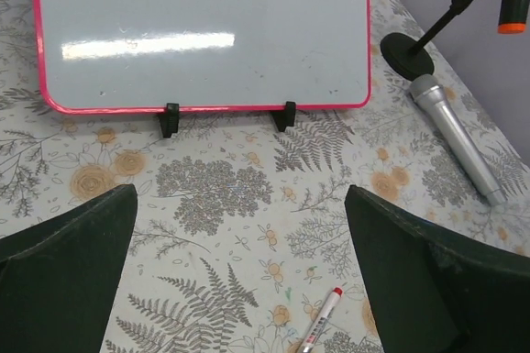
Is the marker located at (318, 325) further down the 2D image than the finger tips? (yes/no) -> Yes.
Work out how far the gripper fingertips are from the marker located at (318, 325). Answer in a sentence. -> Distance from the claw tips to the marker located at (318, 325) is estimated at 268 millimeters.
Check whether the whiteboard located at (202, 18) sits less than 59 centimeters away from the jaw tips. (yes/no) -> yes
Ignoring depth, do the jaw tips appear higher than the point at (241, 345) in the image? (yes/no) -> Yes.
